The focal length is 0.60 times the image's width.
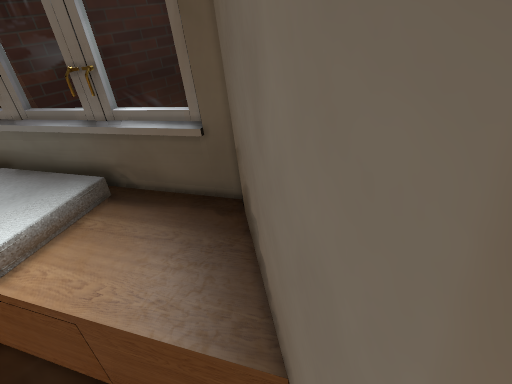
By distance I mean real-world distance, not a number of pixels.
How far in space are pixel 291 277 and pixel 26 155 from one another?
1.744 m

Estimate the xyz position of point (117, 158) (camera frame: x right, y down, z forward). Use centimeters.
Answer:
(-61.5, -14.9, 139.5)

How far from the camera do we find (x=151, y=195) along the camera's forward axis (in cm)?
137.6

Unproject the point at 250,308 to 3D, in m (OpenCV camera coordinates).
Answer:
(-0.014, 0.300, 0.809)

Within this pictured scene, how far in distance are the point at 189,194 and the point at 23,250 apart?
608 millimetres

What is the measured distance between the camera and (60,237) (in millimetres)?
1174

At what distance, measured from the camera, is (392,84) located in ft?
0.331

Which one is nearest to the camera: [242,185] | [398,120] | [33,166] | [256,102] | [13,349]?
[398,120]

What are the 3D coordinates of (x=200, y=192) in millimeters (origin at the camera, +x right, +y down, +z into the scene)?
(-236, 2, 1335)

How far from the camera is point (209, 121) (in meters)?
1.140

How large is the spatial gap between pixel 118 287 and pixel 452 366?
97.4 centimetres

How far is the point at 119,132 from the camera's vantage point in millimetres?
1284

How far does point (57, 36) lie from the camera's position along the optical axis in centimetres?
122.8

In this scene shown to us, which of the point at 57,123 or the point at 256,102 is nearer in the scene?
the point at 256,102

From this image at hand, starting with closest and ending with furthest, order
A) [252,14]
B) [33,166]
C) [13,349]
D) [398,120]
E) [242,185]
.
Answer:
[398,120], [252,14], [242,185], [13,349], [33,166]

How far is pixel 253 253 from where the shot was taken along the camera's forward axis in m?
0.986

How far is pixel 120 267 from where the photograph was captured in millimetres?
996

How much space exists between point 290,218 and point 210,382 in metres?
0.663

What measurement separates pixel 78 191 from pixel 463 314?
4.654ft

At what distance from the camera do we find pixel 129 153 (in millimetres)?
1354

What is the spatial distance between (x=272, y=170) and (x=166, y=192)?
1087mm

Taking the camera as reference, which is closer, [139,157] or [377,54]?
[377,54]

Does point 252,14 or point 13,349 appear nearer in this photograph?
point 252,14
